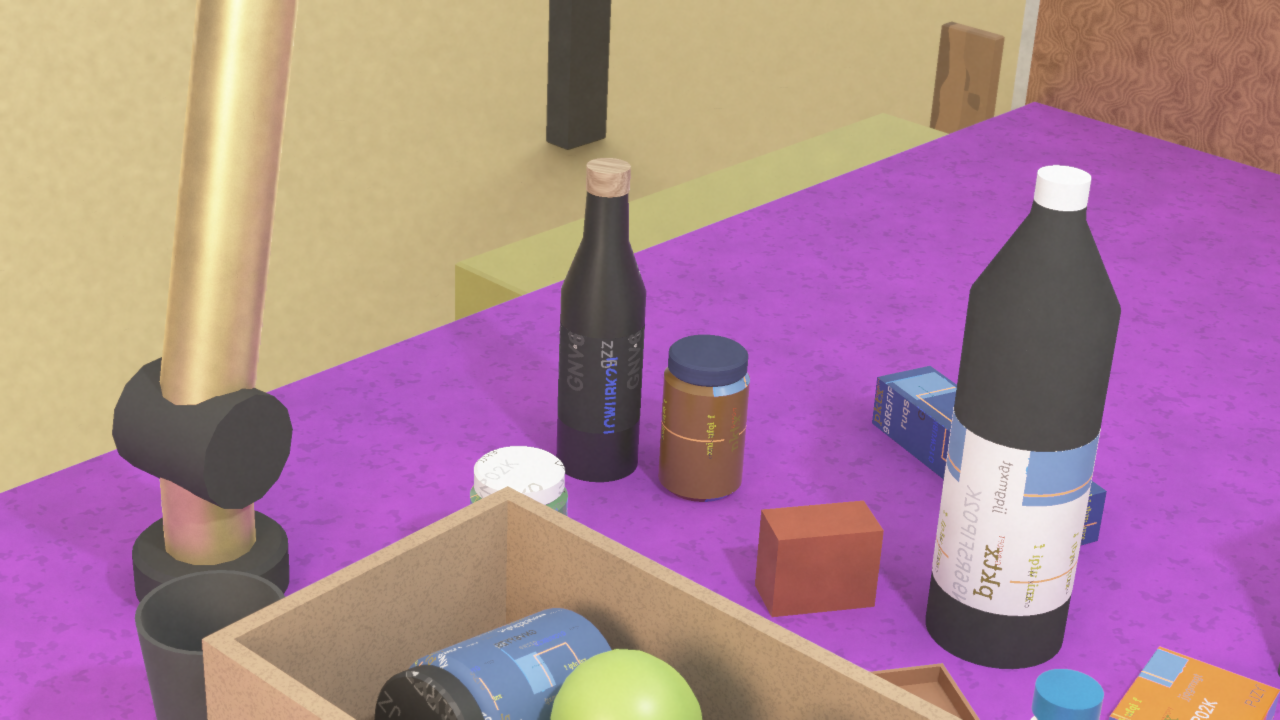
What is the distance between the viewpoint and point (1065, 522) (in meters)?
1.128

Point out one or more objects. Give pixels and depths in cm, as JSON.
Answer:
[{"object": "block", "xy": [818, 558], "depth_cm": 119.5}, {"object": "jar", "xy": [704, 418], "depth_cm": 129.6}]

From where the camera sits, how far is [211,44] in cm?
106.5

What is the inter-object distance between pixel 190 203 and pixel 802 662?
462 mm

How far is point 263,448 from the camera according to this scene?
1148 millimetres

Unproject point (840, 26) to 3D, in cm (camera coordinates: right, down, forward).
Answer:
(57.9, -96.4, 542.6)

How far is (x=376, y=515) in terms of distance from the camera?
1297 mm

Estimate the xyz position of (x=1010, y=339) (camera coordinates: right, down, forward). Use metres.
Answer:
(0.212, -0.012, 1.075)

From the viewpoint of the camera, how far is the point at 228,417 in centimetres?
111.4

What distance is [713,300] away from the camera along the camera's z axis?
1.640 metres

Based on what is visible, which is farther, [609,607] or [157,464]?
[157,464]

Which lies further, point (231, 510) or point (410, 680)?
point (231, 510)

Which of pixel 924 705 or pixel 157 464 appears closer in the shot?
pixel 924 705

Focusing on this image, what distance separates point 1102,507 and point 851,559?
0.682 feet

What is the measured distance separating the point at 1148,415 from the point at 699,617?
2.222ft

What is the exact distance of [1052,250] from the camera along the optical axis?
1066 millimetres

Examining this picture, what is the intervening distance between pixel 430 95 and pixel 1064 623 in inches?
146.42

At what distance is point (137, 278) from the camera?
3662 millimetres
